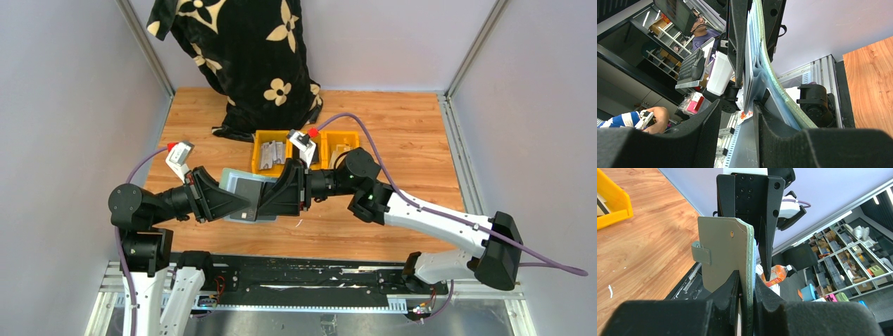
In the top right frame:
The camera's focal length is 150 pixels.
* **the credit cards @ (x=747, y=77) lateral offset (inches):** 0.4 to the right
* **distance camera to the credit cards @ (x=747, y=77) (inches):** 5.3
